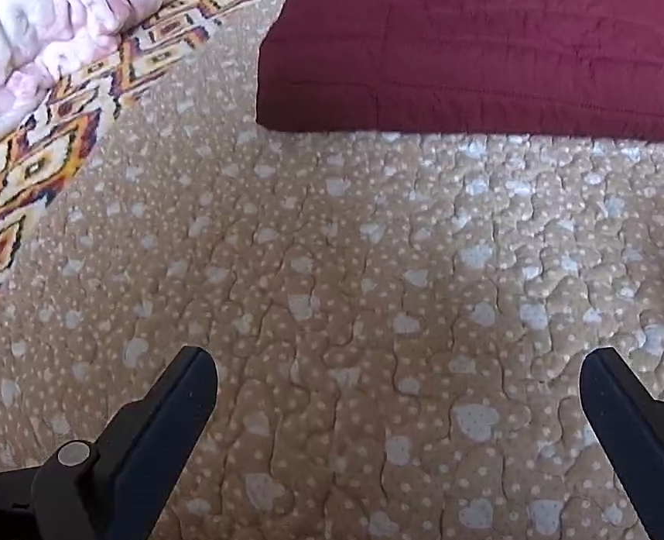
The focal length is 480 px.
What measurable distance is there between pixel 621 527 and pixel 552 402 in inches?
2.44

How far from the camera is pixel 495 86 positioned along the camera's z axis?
0.860ft

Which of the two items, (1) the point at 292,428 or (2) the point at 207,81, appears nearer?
(1) the point at 292,428

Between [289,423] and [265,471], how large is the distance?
0.023 m

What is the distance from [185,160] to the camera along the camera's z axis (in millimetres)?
340

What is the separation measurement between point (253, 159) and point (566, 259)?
217 millimetres

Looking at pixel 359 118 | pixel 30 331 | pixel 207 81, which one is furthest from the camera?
pixel 207 81

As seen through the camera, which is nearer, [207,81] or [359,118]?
[359,118]

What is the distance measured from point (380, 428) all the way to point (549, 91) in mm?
216

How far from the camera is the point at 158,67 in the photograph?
0.501 metres

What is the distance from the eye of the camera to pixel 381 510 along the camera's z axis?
16.5 cm

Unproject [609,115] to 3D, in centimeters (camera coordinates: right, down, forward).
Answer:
(17.0, -9.3, 24.7)

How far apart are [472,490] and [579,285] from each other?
0.112 meters

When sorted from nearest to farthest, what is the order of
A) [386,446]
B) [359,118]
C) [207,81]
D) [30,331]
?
[386,446]
[30,331]
[359,118]
[207,81]

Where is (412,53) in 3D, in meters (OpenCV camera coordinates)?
(0.048, -0.135, 0.273)

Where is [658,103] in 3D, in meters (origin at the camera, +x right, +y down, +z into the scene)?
(0.200, -0.100, 0.231)

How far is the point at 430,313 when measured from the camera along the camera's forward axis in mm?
220

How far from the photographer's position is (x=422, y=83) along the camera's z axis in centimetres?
27.6

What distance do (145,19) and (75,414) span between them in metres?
0.700

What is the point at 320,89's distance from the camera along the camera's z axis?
298 mm

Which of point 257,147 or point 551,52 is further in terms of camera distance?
point 257,147

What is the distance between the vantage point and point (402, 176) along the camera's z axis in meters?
0.289

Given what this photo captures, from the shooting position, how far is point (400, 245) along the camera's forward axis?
252 mm
